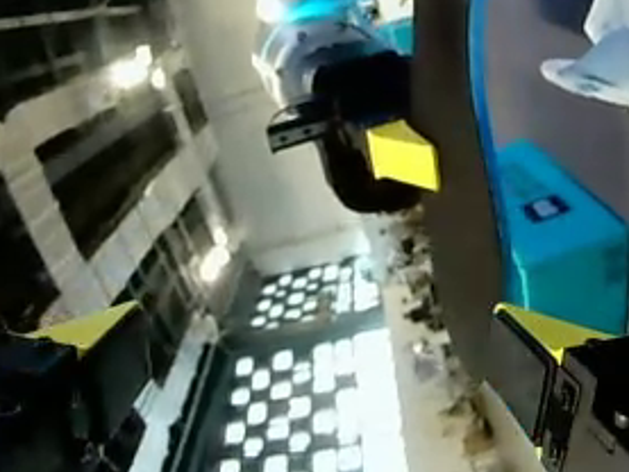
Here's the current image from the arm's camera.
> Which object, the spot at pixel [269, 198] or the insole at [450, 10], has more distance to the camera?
the spot at pixel [269, 198]
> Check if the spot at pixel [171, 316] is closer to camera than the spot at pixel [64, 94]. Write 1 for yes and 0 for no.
0
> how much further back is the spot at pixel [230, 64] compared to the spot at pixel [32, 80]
2.25 meters
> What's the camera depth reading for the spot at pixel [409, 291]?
7.91 meters
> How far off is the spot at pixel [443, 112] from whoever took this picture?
0.18 meters
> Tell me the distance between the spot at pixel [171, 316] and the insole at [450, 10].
8.04 meters
